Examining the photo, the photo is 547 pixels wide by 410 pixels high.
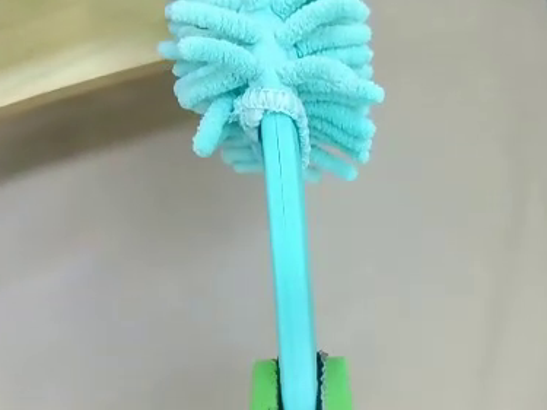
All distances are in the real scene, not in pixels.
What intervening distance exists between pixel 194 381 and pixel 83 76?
26.0 cm

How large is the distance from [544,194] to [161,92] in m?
0.414

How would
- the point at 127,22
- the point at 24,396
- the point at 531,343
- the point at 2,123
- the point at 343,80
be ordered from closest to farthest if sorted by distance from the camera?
the point at 343,80 → the point at 127,22 → the point at 24,396 → the point at 2,123 → the point at 531,343

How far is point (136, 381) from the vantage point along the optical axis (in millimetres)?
406

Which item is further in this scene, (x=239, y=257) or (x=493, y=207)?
(x=493, y=207)

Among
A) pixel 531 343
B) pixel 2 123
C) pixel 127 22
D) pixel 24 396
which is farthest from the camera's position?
pixel 531 343

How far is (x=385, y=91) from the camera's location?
20.18 inches

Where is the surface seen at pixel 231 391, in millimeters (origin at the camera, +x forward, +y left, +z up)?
(420, 35, -155)

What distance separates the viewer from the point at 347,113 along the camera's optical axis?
0.154 m

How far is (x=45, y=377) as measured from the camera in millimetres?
391

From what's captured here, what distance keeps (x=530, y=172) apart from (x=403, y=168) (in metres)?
0.159

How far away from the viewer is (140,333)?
0.416m

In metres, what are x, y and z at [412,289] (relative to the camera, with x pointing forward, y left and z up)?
(0.473, -0.129, -0.077)

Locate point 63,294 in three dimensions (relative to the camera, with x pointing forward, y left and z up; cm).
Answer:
(41.0, 17.4, -7.2)

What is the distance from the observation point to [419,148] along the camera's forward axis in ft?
1.663

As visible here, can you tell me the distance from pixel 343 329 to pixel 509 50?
15.00 inches

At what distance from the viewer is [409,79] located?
52.2cm

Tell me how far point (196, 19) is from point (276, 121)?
0.127 ft

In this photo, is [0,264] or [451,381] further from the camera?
[451,381]

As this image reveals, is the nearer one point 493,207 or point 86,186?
point 86,186

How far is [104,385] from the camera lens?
15.76 inches

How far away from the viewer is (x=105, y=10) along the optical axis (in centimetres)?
29.8

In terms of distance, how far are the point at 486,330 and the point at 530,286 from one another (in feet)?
0.240
